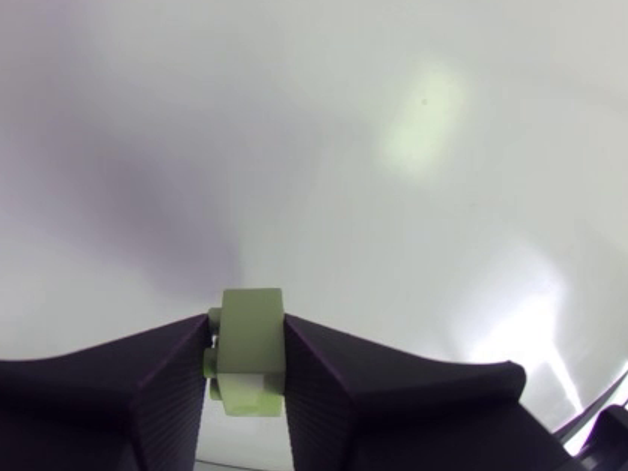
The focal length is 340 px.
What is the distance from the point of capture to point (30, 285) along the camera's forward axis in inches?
4.76

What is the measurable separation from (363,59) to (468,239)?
0.297ft

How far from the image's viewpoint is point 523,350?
0.687 ft

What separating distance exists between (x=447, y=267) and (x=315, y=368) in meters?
0.108

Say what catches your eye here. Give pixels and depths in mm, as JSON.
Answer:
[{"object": "green brick", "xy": [249, 351], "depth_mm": 90}]

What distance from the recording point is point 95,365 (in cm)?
4.5

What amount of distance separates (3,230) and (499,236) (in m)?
0.230

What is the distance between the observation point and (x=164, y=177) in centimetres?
10.9

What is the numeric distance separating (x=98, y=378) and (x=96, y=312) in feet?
0.392

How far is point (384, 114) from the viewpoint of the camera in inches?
4.39

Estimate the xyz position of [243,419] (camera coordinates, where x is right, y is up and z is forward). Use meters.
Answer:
(-0.041, -0.119, 0.193)

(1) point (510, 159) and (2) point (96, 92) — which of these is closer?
(2) point (96, 92)

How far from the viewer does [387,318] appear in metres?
0.161

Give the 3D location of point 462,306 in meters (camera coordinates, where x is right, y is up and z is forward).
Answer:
(0.080, -0.037, 0.167)

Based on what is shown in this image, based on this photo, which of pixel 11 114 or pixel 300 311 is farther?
pixel 300 311

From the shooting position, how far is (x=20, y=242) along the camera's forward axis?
0.358 feet

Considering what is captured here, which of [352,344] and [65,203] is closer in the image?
[352,344]

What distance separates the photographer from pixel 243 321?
9.6 cm
